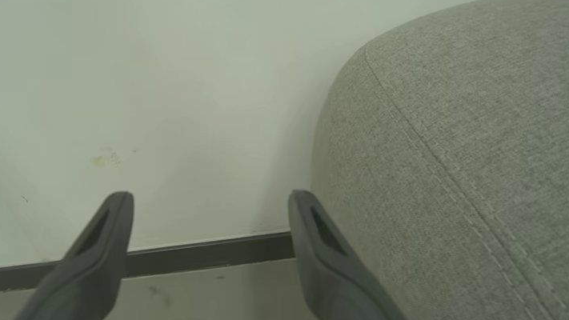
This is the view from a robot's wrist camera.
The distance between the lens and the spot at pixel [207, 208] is 0.467 m.
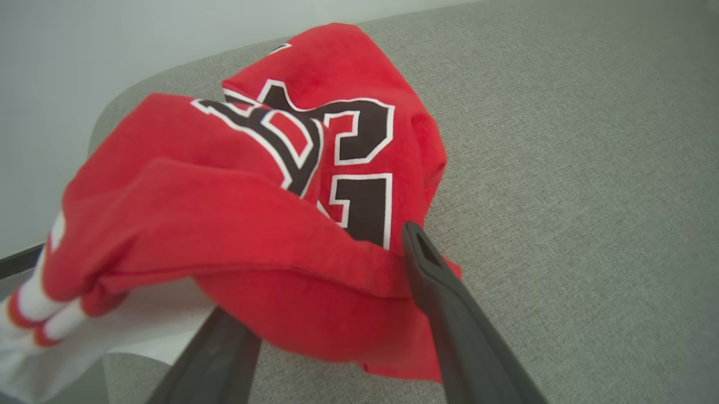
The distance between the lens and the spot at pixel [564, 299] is 0.153 m.
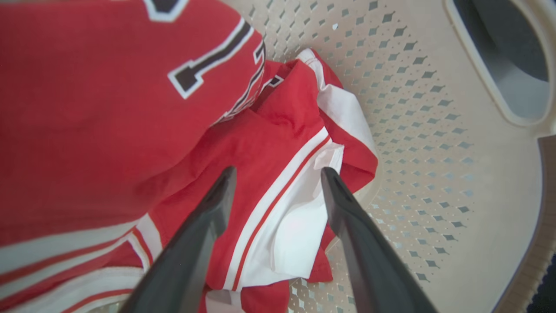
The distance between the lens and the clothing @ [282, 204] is 0.181 m.
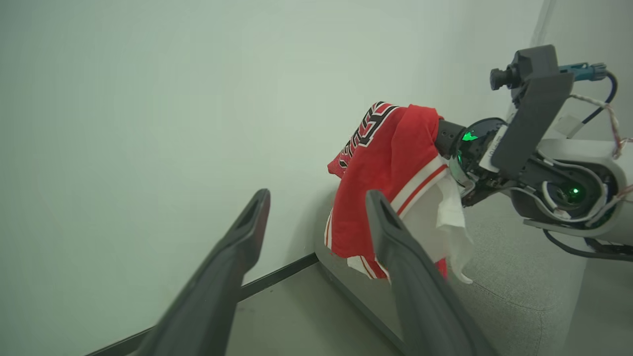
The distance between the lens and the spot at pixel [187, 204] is 0.479 m.
